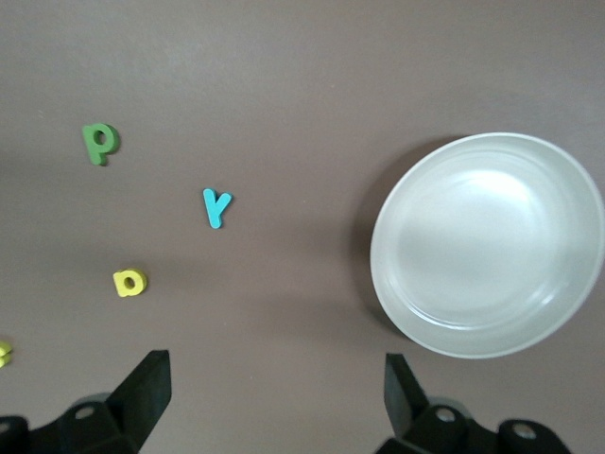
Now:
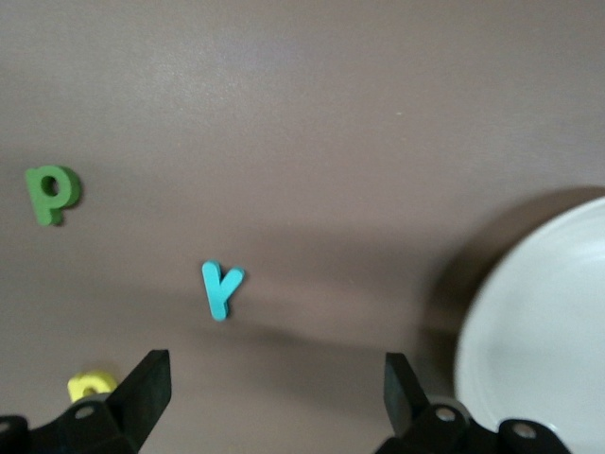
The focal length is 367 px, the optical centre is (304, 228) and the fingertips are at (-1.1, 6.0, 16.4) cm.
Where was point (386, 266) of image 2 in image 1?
[327, 191]
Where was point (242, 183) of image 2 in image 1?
[229, 134]
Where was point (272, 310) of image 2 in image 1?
[251, 221]
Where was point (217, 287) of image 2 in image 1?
[214, 205]
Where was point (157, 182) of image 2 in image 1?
[171, 133]
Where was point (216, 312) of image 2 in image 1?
[213, 223]
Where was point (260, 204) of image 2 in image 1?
[241, 149]
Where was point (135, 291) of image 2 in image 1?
[158, 210]
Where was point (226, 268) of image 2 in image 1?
[219, 193]
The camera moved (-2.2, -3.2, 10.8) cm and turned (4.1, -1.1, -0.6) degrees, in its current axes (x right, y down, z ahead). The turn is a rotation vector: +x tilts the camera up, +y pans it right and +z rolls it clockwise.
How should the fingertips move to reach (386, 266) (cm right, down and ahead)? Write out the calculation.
Match in image 1: (327, 191)
Lens distortion: small
Corrected for the turn = (327, 191) rotated by (-4.1, 1.1, 0.6) degrees = (334, 218)
Shift in x = 334 - 386 = -52 px
Pixels from centre = 334 - 304 = 30 px
Depth = (focal length * move right - pixels from centre * move ahead) / shift = (367 * (-2.2) - 30 * 10.8) / (-52) = (-807.4 - 324) / (-52) = -1131.4 / (-52) = 21.8 cm
Right of the camera = (x - centre x) * depth / focal length = (386 - 304) * 21.8 / 367 = 4.9 cm
Down from the camera = (y - centre y) * depth / focal length = (266 - 228) * 21.8 / 367 = 2.3 cm
From the fingertips = (right, down, depth) - fingertips = (4.9, 2.3, 21.8) - (-1.1, 6.0, 16.4) = (6.0, -3.7, 5.4) cm
If I closed now, would that point be between the fingertips? no
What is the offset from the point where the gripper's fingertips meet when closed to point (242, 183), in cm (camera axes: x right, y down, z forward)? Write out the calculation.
Match in image 1: (229, 134)
Lens distortion: small
Corrected for the turn = (229, 134) rotated by (-4.1, 1.1, 0.6) degrees = (238, 161)
Shift in y = 161 - 183 = -22 px
Pixels from centre = 161 - 228 = -67 px
Depth = (focal length * move down - pixels from centre * move ahead) / shift = (367 * (-3.2) - (-67) * 10.8) / (-22) = (-1174.4 - (-723.6)) / (-22) = -450.8 / (-22) = 20.5 cm
Right of the camera = (x - centre x) * depth / focal length = (242 - 304) * 20.5 / 367 = -3.5 cm
Down from the camera = (y - centre y) * depth / focal length = (183 - 228) * 20.5 / 367 = -2.5 cm
From the fingertips = (right, down, depth) - fingertips = (-3.5, -2.5, 20.5) - (-1.1, 6.0, 16.4) = (-2.4, -8.5, 4.1) cm
If I closed now, would that point be between the fingertips? no
